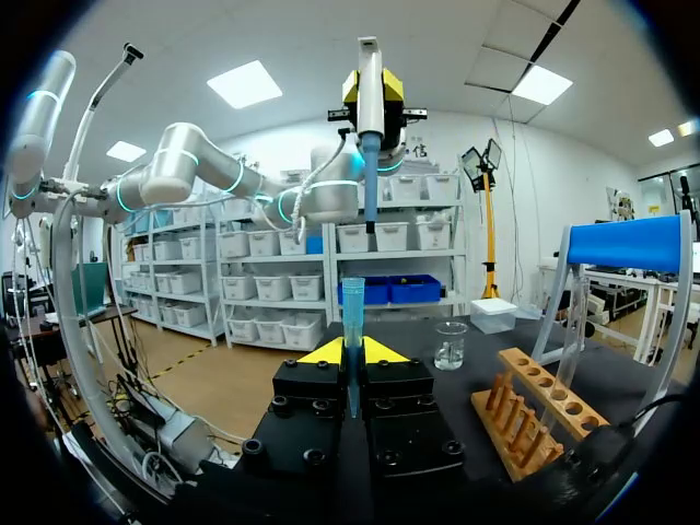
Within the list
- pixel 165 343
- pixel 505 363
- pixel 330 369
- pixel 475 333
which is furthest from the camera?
pixel 165 343

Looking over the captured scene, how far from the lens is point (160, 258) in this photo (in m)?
2.191

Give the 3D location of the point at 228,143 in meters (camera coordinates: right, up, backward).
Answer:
(-1.734, 1.533, -2.554)

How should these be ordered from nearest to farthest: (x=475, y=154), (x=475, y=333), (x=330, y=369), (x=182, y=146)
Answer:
(x=330, y=369) → (x=182, y=146) → (x=475, y=333) → (x=475, y=154)

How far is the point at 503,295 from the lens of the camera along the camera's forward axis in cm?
221.1

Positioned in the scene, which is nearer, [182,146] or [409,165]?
[182,146]

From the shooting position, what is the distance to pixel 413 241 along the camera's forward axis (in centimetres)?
211.0

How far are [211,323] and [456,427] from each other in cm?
258.2

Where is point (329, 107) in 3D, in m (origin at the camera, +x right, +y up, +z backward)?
(-0.281, 1.677, -2.225)

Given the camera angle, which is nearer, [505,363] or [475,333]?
[505,363]

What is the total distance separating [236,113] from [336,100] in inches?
45.96

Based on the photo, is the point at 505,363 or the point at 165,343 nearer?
the point at 505,363

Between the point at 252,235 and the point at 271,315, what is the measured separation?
0.853 m

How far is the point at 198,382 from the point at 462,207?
2646mm

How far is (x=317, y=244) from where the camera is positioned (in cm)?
198.3

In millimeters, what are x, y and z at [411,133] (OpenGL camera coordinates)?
(646, 1372, -2294)

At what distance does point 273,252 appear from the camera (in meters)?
2.038

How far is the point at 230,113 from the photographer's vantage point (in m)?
2.012

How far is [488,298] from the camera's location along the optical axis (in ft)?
5.627

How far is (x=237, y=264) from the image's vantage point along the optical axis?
2.555m

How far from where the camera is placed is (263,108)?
2078 mm

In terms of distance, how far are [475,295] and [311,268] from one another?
1.815 meters

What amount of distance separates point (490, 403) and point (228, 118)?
3.130 m
